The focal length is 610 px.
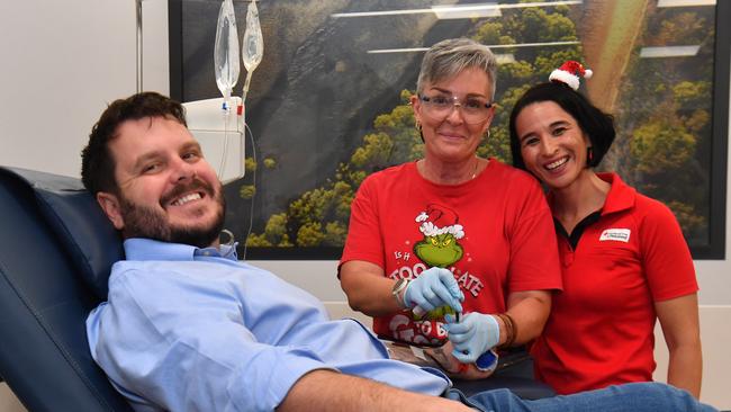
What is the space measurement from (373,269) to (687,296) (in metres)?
0.83

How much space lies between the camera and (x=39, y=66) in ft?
8.43

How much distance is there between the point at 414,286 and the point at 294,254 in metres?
1.67

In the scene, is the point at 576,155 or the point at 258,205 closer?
the point at 576,155

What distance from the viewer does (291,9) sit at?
9.86ft

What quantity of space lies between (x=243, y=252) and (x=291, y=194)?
1.27ft

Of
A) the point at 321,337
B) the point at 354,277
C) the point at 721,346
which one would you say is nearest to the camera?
the point at 321,337

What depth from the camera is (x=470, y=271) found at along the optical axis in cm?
164

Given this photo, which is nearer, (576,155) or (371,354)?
(371,354)

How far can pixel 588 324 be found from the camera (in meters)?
1.66

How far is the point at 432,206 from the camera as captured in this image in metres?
1.71

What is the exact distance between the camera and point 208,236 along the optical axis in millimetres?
1349

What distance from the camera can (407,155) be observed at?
2.98 meters

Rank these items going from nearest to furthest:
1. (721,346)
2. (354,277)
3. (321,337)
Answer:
(321,337)
(354,277)
(721,346)

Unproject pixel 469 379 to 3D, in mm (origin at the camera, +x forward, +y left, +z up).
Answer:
(1508, -257, -430)

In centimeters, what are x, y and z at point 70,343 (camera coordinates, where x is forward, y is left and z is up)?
(107, 52, -24)

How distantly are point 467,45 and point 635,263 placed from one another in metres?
0.75

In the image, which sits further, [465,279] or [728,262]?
[728,262]

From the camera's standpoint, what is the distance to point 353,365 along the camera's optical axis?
112 centimetres

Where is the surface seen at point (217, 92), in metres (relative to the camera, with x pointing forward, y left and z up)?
(3.09, 0.75, 0.57)

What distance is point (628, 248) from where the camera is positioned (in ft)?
5.39

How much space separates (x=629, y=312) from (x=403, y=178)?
722 millimetres

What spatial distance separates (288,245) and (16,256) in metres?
1.96
